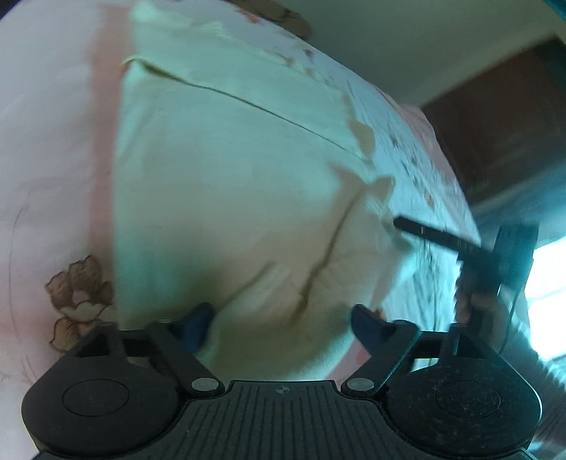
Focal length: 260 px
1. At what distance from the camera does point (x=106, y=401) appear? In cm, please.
~4.5 centimeters
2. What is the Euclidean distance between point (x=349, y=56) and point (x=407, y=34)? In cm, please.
~41.1 centimeters
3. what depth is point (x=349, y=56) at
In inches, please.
~48.4 inches
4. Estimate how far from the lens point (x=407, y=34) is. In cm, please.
~106.6 centimeters
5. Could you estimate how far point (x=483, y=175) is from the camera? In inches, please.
~54.8 inches
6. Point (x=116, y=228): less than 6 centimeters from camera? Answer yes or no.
No
